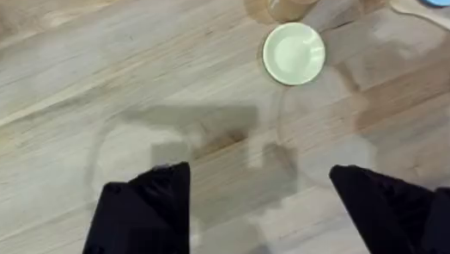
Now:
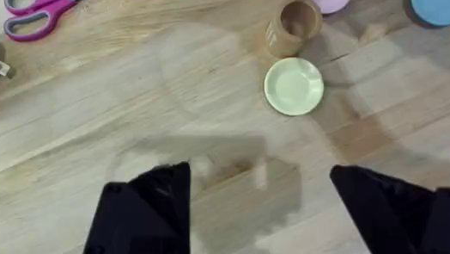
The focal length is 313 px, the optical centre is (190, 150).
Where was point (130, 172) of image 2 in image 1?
[121, 139]
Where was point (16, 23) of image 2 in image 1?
out of view
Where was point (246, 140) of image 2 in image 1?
[242, 110]
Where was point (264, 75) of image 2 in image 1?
[263, 40]
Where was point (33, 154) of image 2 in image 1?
[15, 117]
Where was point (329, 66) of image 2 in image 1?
[332, 34]
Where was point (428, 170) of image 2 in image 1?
[422, 146]
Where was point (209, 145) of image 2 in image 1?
[202, 113]
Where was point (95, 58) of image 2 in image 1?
[83, 15]
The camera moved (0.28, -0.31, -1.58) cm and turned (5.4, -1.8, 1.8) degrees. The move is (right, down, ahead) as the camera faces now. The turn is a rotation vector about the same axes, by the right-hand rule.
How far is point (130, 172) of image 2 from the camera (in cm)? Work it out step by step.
Same point in image 1: (121, 139)
Lens distortion: small
With the camera's turn undone = (121, 139) rotated by (-5.4, 1.8, -1.8) degrees = (131, 171)
Shift in x = 131 - 130 = 1 px, too small to triangulate
Depth by eye ≈ 42.8 cm
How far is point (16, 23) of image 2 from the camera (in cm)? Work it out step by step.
Same point in image 1: out of view, so can't triangulate
Depth by eye ≈ 44.1 cm
